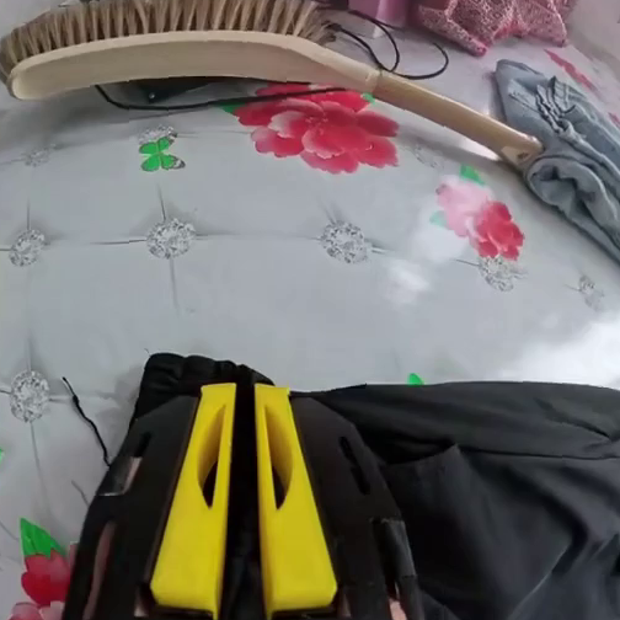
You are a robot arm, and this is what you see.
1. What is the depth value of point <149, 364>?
roughly 17.2 centimeters
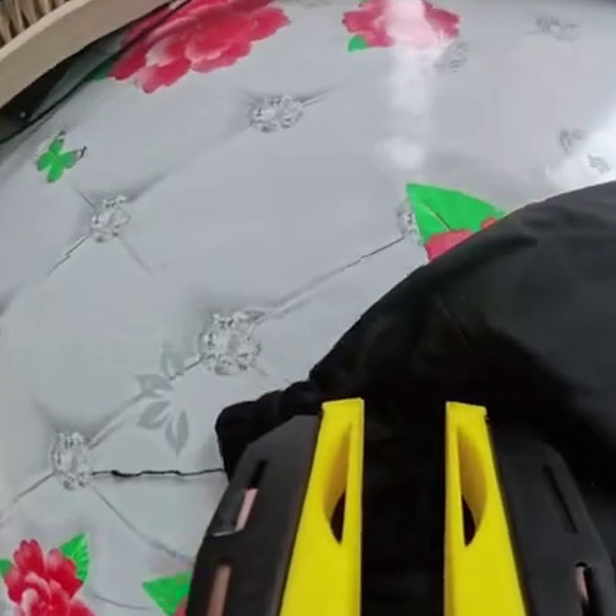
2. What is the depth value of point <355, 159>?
roughly 21.7 centimeters
